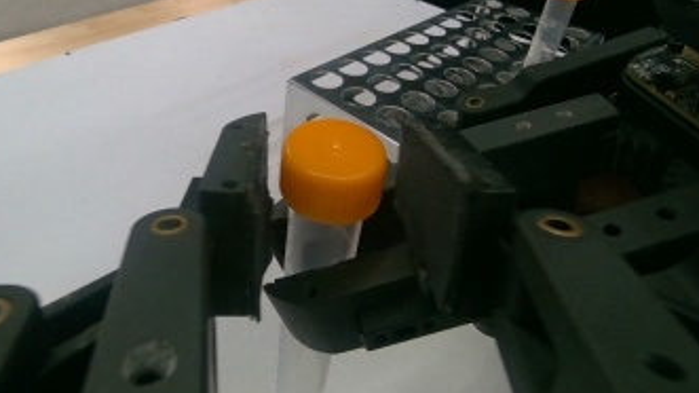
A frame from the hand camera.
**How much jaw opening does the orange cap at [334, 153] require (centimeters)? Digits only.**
2.1

